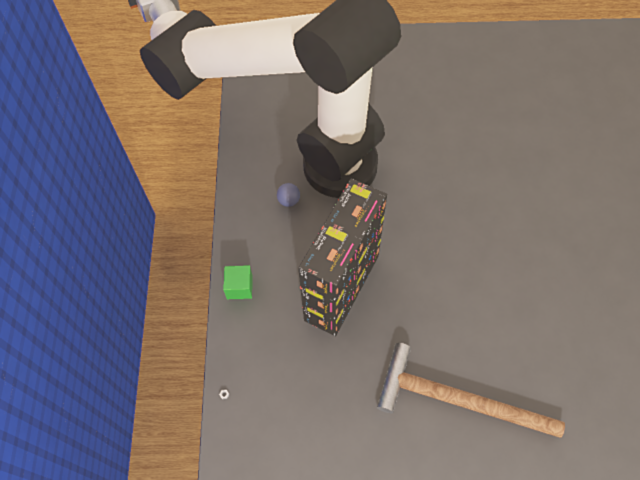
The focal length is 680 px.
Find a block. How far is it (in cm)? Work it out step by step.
Position in the image: (238, 282)
Opposite edges: (238, 266), (238, 298)
Apparent size = 298 - 266 = 32 px
Actual size ≈ 5.5 cm
Depth = focal length × actual size / apparent size = 680 × 5.5 / 32 = 116.9 cm
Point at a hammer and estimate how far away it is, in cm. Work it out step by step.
Position in the image: (456, 397)
Opposite edges: (386, 375), (564, 426)
Apparent size = √((564 - 386)² + (426 - 375)²) = 185 px
Actual size ≈ 28.3 cm
Depth = focal length × actual size / apparent size = 680 × 28.3 / 185 = 104.0 cm
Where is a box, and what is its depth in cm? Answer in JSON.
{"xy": [342, 256], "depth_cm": 97.0}
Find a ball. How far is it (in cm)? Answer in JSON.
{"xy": [288, 194], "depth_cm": 122.6}
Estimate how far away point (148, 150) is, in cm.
232.8
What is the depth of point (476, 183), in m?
1.277
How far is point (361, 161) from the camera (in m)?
1.255
